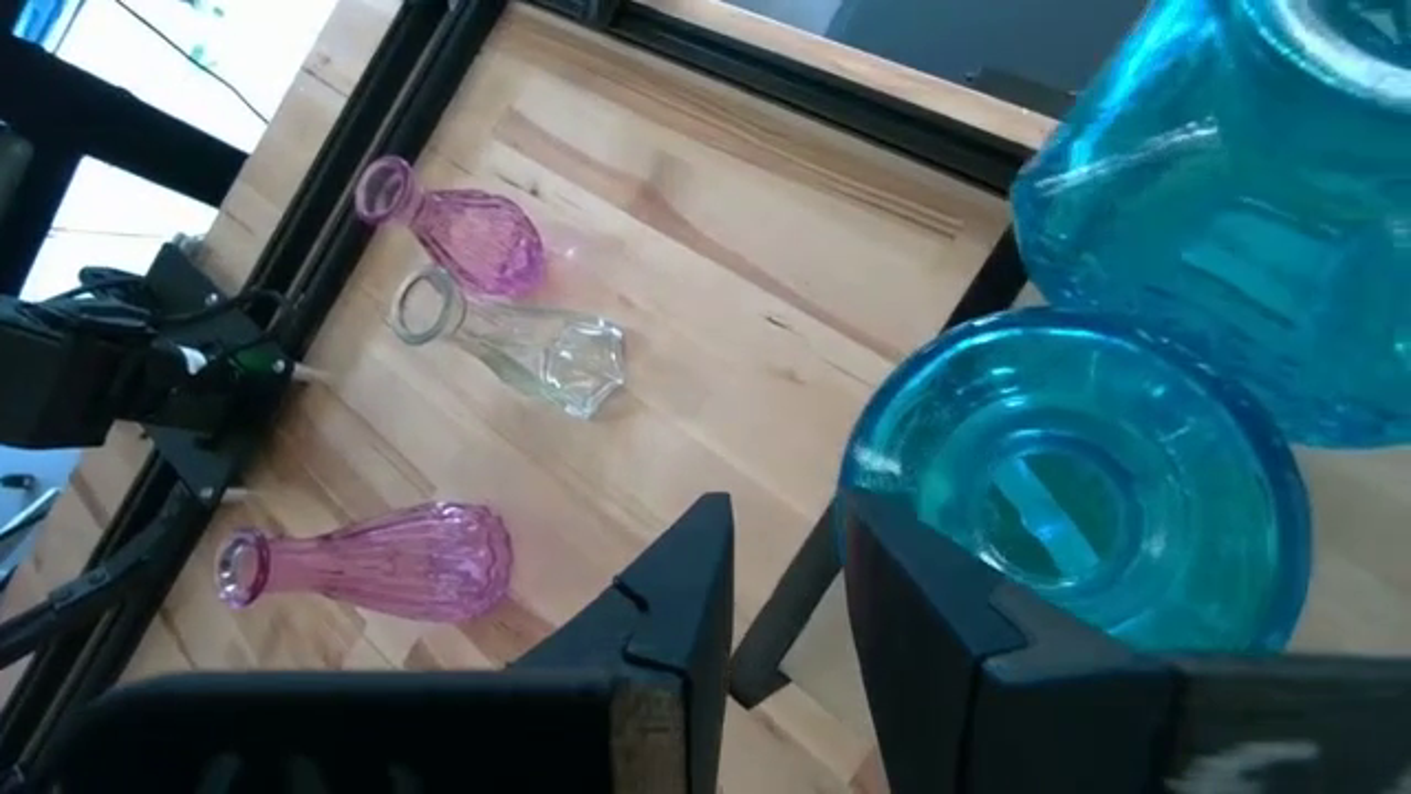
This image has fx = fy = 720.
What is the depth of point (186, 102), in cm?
79.8
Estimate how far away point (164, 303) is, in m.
0.572
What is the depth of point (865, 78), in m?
0.372
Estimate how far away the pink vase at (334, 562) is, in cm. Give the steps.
True size ≈ 14.7 cm
Edge pixels: (219, 562), (510, 562)
Apparent size = 510 − 219 = 291 px
Distance = focal length × true size ÷ apparent size = 720 × 14.7 ÷ 291 = 36.4 cm
